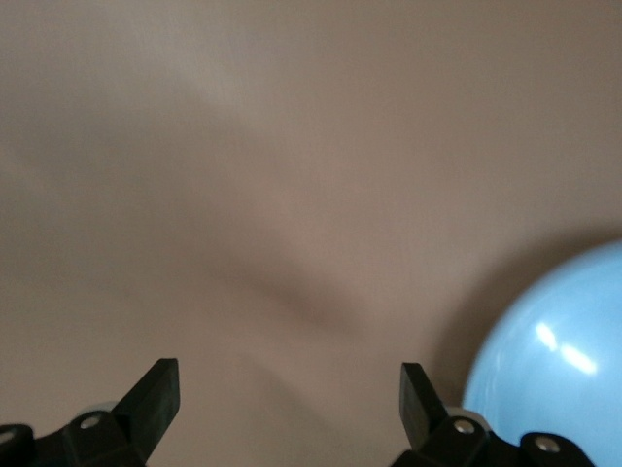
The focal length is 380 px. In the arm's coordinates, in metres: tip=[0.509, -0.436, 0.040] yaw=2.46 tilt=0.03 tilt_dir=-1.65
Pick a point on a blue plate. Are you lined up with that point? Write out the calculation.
Blue plate: pixel (553, 370)
Going straight down, the gripper lands at: (297, 342)
Offset right in the image ~ 0.143 m
Offset up in the image ~ -0.018 m
Image right, in the arm's axes = (cos(yaw), sin(yaw)) = (cos(2.46), sin(2.46)) = (-0.777, 0.630)
Image up, in the arm's axes = (-sin(yaw), cos(yaw)) = (-0.630, -0.777)
Move = offset right * image right + offset up * image up = 0.143 * (-0.777, 0.630) + (-0.018) * (-0.630, -0.777) = (-0.100, 0.104) m
Target = tip + move = (0.509, -0.436) + (-0.100, 0.104) = (0.409, -0.332) m
Distance to move = sqrt((-0.100)**2 + 0.104**2) = 0.144 m
Lined up (within 0.02 m)? 0.144 >= 0.02, so no
